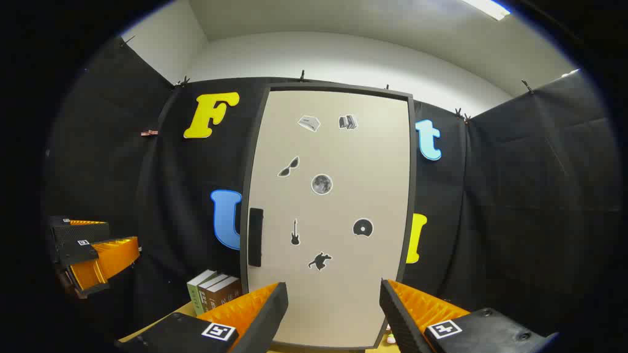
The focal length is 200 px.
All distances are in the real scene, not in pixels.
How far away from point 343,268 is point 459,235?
0.897 metres

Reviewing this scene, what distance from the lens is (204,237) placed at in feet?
2.664

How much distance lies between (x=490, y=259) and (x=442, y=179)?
615mm

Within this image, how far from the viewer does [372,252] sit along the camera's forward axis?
378 mm

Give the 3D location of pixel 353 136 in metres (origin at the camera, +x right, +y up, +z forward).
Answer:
(0.087, 0.102, 0.429)

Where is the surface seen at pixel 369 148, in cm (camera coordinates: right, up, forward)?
(12.1, 7.1, 42.3)

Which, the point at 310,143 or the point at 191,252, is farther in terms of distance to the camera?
the point at 191,252

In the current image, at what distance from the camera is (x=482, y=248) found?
734 millimetres

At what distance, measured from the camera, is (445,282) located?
770 mm

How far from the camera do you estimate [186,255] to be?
0.770 metres

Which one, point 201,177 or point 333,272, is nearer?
point 333,272

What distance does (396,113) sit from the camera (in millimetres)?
435

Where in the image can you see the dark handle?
[255, 237]

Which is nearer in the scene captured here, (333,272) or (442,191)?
(333,272)

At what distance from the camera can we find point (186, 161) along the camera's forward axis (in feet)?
2.712

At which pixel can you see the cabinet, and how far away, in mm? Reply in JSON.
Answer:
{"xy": [329, 215], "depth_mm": 401}

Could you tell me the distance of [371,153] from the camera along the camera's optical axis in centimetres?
42.1

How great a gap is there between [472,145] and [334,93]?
41.54 inches

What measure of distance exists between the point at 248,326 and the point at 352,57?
1.700m
